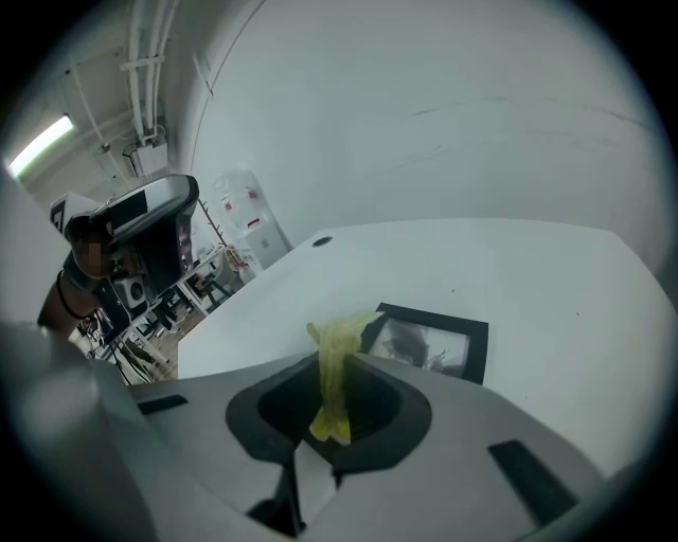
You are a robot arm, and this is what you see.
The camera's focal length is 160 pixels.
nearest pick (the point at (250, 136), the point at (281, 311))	point at (281, 311)
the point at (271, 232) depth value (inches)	48.7
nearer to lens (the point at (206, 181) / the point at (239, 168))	point at (239, 168)
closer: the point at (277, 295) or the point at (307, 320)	point at (307, 320)
